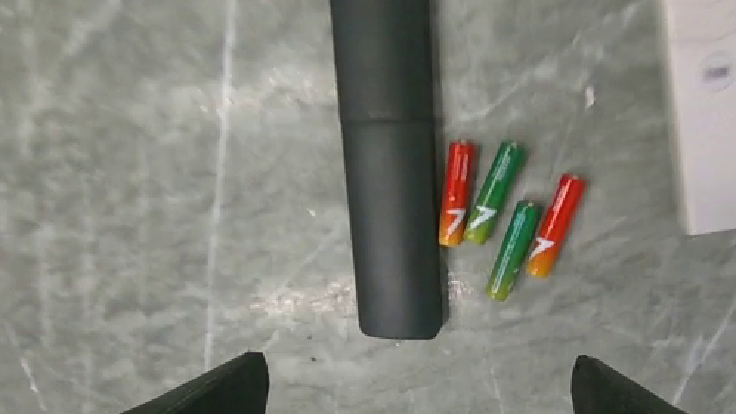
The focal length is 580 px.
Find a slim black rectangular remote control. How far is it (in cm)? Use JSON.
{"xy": [386, 151], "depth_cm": 23.3}
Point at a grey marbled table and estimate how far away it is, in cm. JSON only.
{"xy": [132, 166], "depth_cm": 28.2}
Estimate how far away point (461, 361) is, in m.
0.274
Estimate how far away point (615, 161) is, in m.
0.228
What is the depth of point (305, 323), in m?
0.288
